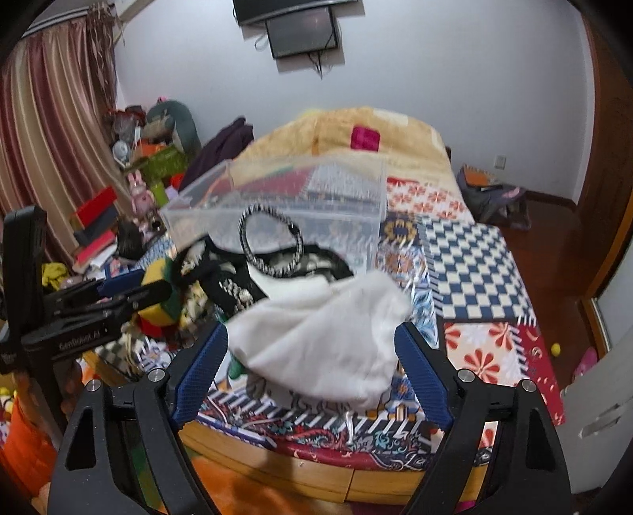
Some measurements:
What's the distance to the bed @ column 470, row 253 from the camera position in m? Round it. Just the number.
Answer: 0.25
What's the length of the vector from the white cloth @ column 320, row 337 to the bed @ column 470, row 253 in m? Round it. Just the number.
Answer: 0.23
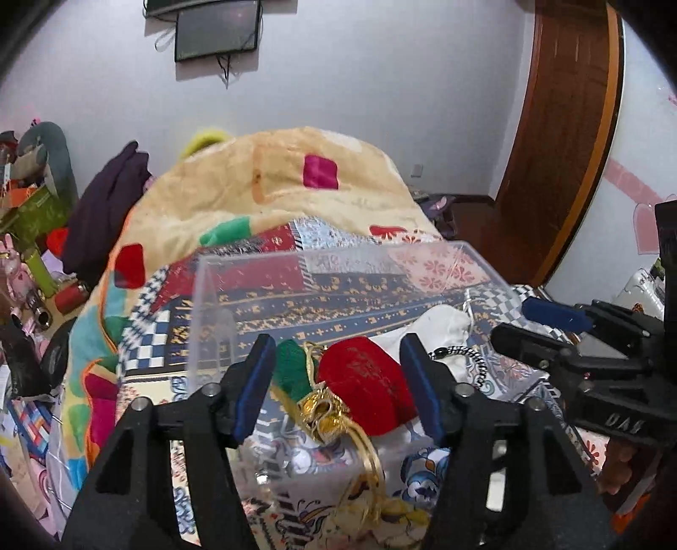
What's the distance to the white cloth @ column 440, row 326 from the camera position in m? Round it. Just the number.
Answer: 0.21
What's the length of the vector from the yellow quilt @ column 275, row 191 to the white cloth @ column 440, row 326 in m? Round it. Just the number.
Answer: 0.45
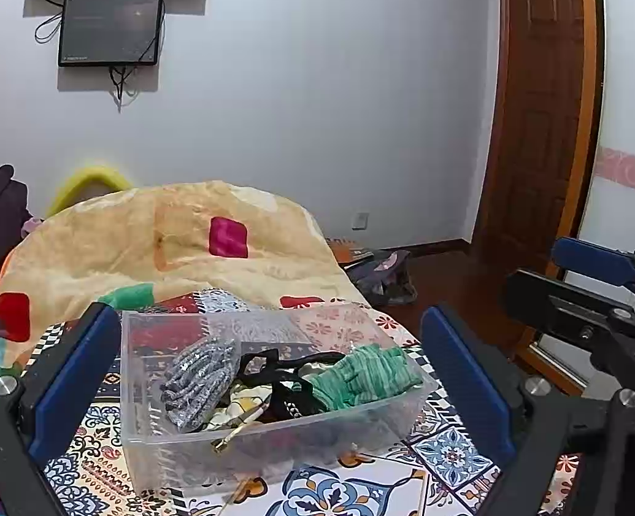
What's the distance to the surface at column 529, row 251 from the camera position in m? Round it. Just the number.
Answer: 1.90
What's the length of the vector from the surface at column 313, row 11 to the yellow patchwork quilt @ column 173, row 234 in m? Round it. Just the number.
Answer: 1.27
